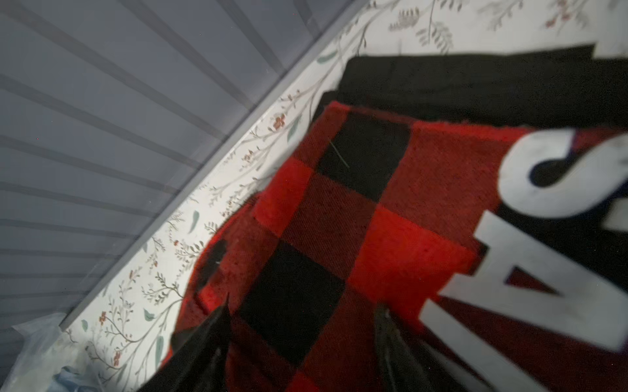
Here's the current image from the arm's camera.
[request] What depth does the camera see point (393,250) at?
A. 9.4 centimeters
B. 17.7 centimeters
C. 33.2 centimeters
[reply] A
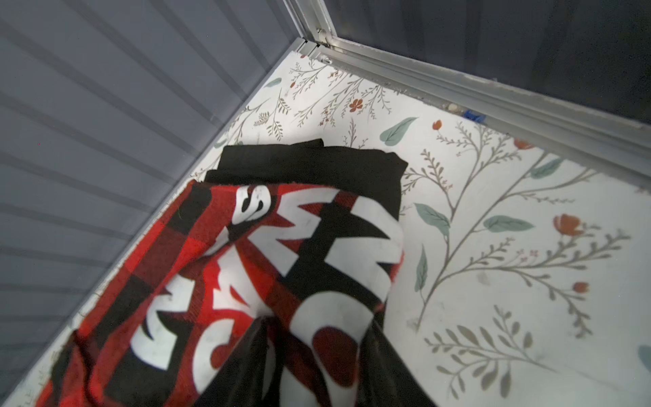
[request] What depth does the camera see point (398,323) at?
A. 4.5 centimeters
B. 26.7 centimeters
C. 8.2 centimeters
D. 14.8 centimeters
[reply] D
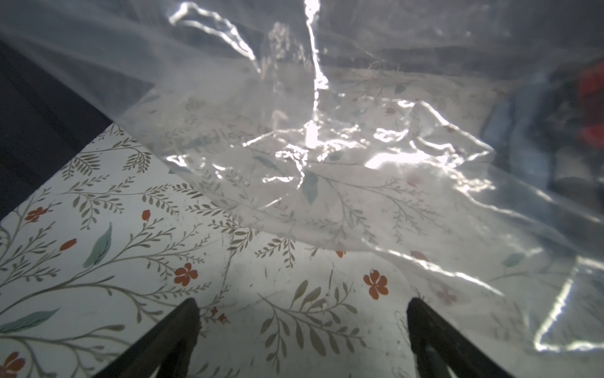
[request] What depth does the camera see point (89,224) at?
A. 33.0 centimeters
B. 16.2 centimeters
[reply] B
